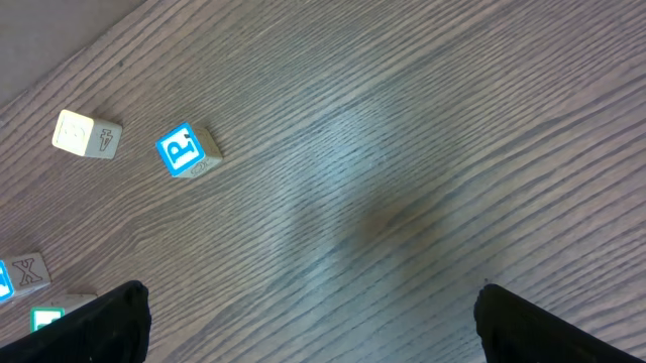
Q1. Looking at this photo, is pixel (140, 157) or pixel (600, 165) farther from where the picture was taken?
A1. Pixel (140, 157)

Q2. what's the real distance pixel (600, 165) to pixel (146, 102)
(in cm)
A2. 34.2 cm

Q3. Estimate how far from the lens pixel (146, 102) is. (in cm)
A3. 27.1 cm

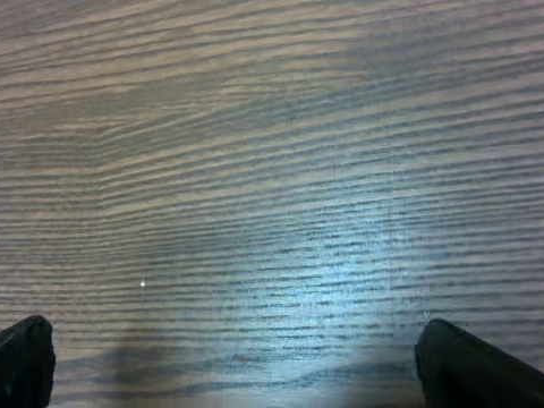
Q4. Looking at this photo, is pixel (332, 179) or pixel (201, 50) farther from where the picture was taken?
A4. Pixel (201, 50)

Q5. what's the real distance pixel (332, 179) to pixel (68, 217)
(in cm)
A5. 10.4 cm

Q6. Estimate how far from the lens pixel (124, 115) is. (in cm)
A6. 15.4 cm

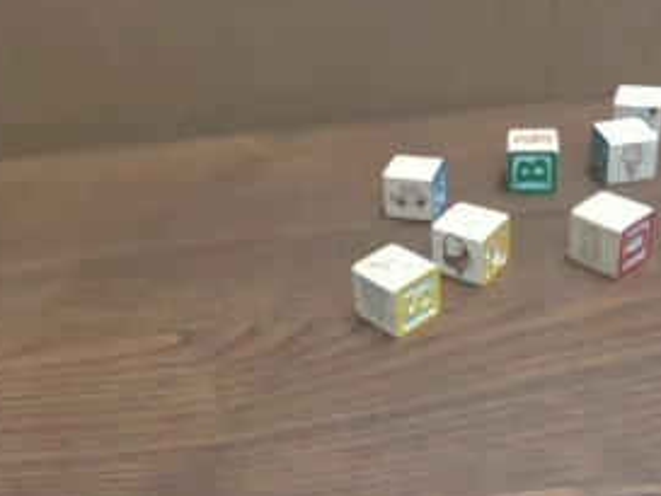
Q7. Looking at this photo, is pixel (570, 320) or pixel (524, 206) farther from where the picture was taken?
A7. Pixel (524, 206)

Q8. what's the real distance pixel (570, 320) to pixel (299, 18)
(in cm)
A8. 32.4 cm

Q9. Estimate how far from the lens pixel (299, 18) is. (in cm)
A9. 58.8 cm

